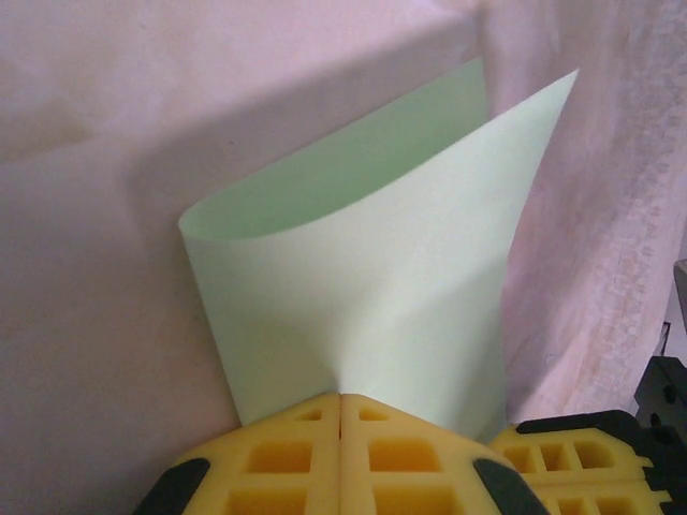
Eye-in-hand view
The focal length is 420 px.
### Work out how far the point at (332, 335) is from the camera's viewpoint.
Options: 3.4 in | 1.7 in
3.4 in

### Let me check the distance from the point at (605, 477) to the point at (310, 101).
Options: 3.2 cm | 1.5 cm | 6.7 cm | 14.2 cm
14.2 cm

